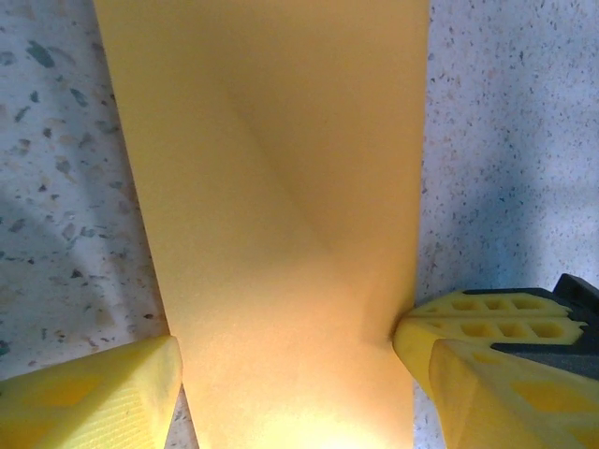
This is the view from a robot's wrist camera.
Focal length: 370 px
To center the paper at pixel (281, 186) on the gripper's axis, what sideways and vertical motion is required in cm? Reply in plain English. To face the paper at pixel (281, 186) head-on, the hand should translate 0.7 centimetres left and 3.4 centimetres up.
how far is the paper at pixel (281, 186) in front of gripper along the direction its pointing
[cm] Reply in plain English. To be level with the paper at pixel (281, 186), the gripper must still advance 3.4 centimetres.
